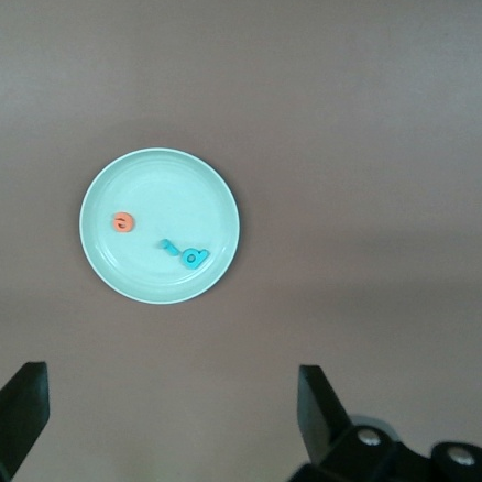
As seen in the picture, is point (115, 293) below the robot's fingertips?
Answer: Nope.
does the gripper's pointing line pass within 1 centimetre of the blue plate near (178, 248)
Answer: Nope.
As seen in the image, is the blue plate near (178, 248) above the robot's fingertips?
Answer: Yep.
